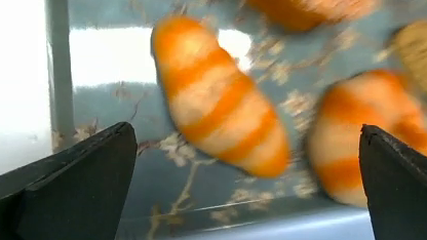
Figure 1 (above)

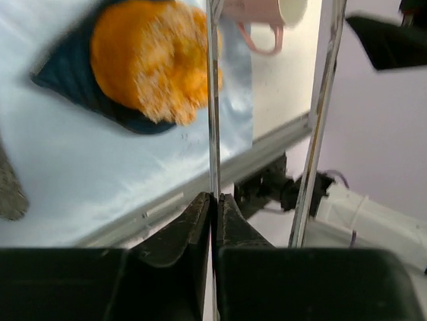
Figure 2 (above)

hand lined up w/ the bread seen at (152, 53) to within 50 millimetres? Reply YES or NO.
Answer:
NO
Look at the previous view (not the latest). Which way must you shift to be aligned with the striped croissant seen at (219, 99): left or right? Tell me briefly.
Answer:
Should be left.
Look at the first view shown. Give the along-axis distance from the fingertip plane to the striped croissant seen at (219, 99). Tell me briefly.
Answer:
I'd say 74 millimetres.
